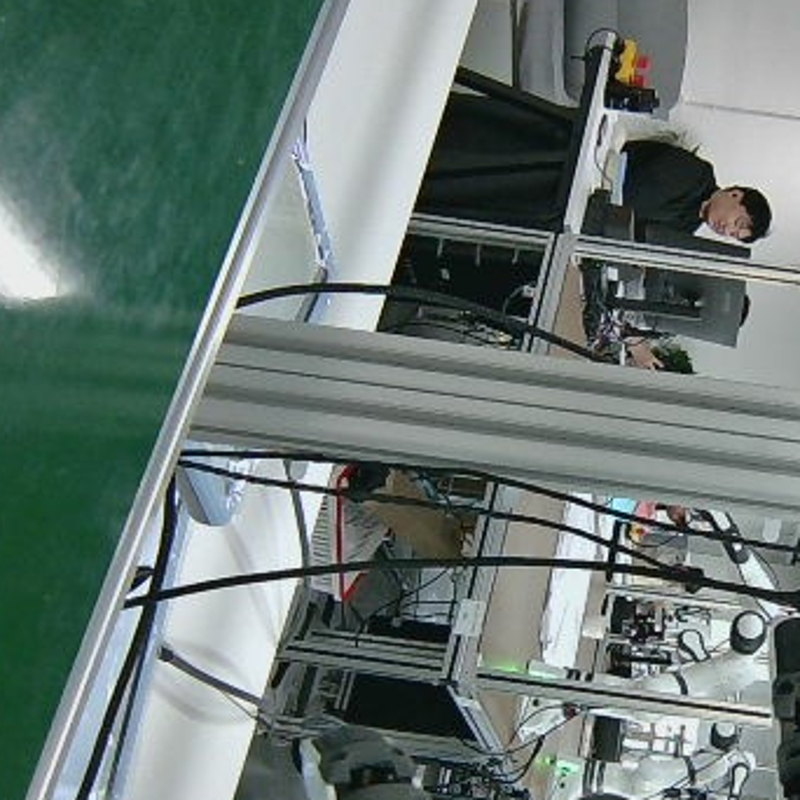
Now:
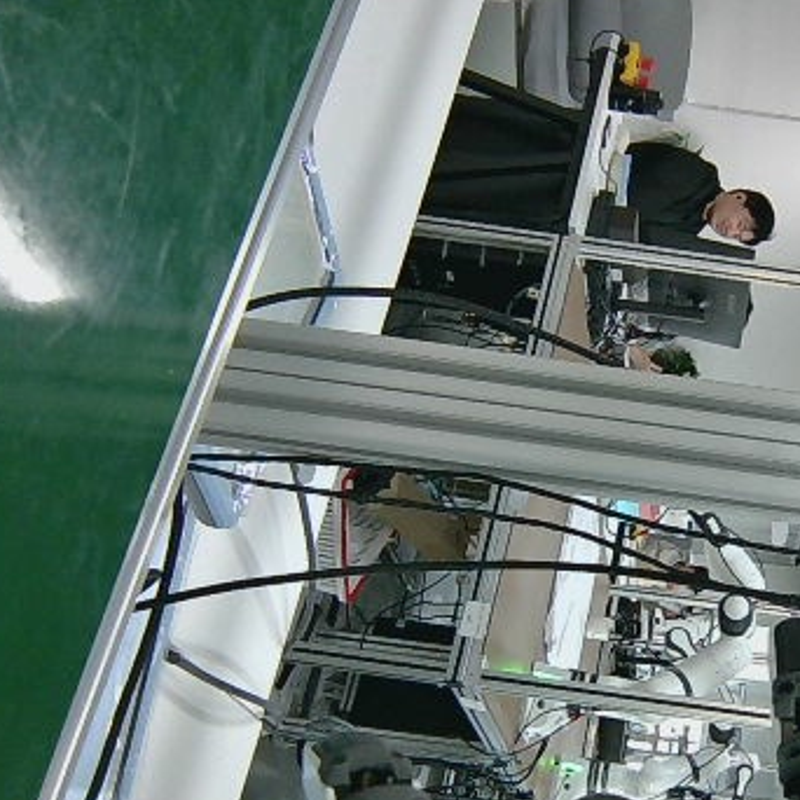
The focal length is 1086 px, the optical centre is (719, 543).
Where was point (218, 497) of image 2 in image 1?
[211, 494]
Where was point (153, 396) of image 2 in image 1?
[147, 393]
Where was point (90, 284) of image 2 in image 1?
[82, 281]
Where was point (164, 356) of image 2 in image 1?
[158, 353]
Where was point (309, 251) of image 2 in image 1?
[302, 248]
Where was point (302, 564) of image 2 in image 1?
[296, 562]
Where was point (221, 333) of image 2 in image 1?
[210, 330]
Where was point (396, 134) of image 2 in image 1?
[391, 131]
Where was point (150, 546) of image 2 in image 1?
[140, 543]
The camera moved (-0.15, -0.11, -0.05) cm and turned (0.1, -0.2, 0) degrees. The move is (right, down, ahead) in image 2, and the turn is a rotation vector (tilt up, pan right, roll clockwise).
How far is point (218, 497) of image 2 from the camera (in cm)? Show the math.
Same point in image 1: (211, 494)
Lens distortion: small
With the camera's turn undone = (211, 494) rotated by (-0.1, 0.2, 0) degrees = (216, 496)
Shift in x = 216 − 218 = -2 px, too small to triangulate
Estimated depth ≈ 80.8 cm
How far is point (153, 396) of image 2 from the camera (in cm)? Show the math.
Same point in image 1: (147, 393)
Lens distortion: small
With the camera's turn undone = (147, 393) rotated by (-0.1, 0.2, 0) degrees = (152, 395)
Shift in x = 152 − 153 = -1 px, too small to triangulate
Estimated depth ≈ 34.5 cm
